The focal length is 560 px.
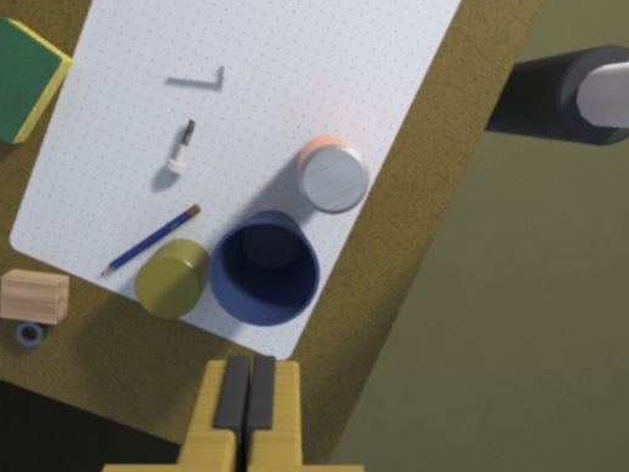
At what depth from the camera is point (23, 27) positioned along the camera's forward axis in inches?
19.41

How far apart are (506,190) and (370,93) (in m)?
1.078

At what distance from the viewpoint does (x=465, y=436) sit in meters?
1.665

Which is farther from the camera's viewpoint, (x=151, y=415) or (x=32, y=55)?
(x=151, y=415)

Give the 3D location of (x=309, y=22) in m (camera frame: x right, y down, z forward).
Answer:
(-0.005, -0.198, 0.511)

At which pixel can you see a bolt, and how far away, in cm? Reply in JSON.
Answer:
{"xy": [182, 150], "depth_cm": 52.1}

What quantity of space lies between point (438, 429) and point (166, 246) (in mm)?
1354

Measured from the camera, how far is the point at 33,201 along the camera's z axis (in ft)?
1.776

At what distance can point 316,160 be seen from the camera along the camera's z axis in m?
0.406

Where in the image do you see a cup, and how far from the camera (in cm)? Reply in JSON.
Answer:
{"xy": [264, 270], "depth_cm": 55.3}

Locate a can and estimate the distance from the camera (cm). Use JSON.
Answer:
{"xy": [332, 176], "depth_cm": 40.9}

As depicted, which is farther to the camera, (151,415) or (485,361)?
(485,361)

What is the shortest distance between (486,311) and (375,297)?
3.604ft

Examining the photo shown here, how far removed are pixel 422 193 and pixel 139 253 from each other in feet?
0.939

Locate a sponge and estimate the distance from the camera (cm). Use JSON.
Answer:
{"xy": [11, 81], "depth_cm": 48.6}

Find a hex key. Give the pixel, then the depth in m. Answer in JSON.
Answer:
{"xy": [201, 82], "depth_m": 0.517}

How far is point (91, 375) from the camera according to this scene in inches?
23.05

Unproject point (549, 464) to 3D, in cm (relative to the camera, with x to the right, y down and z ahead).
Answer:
(69.1, 67.0, 169.3)

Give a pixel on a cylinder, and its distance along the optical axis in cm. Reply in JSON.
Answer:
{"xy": [173, 278], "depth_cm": 49.5}

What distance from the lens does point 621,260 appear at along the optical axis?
1.556m

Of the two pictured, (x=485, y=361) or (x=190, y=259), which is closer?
(x=190, y=259)

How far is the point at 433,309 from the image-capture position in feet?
5.164

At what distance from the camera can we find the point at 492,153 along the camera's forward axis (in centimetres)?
148.0
